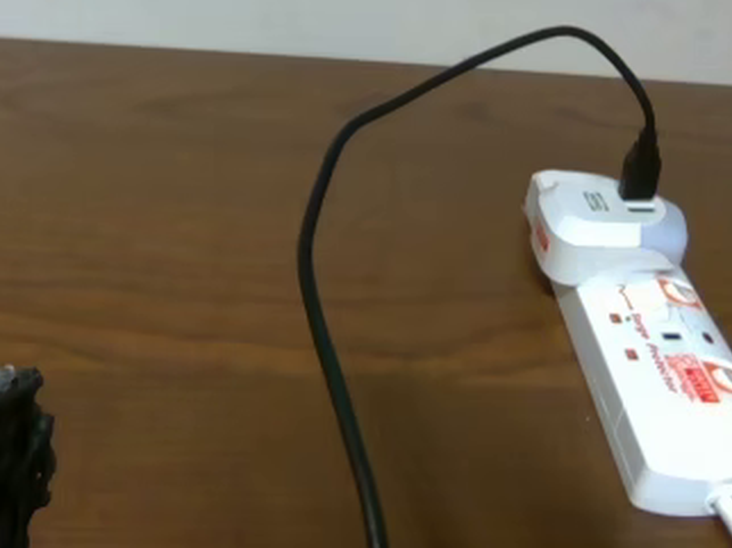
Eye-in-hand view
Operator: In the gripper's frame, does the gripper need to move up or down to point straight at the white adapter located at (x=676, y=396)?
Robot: For pointing at the white adapter located at (x=676, y=396), the required vertical shift in the gripper's frame is down.
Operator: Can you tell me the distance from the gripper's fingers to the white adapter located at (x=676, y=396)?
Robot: Measured from the fingertips, the white adapter located at (x=676, y=396) is 0.244 m away.
